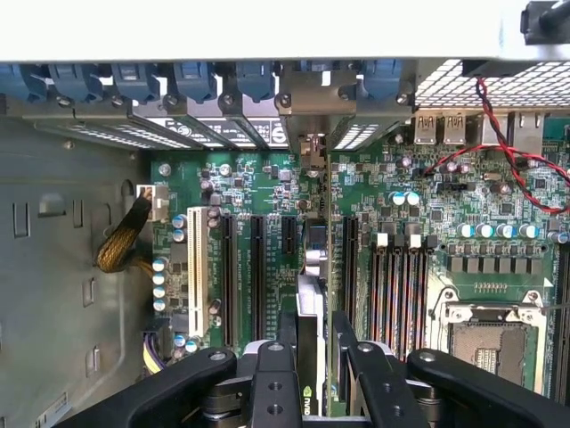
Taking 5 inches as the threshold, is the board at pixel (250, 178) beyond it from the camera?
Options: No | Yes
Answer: Yes
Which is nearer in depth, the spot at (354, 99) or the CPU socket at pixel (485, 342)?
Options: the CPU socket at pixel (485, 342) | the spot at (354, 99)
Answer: the spot at (354, 99)
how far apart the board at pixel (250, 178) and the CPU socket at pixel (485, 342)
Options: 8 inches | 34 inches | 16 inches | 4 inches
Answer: 8 inches
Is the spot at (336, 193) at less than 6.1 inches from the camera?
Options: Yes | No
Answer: No
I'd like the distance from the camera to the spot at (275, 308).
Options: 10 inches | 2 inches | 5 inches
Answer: 10 inches
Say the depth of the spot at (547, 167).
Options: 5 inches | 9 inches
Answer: 9 inches
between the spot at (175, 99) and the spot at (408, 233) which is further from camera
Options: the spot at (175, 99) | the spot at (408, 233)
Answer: the spot at (408, 233)
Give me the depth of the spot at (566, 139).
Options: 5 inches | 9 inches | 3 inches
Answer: 9 inches
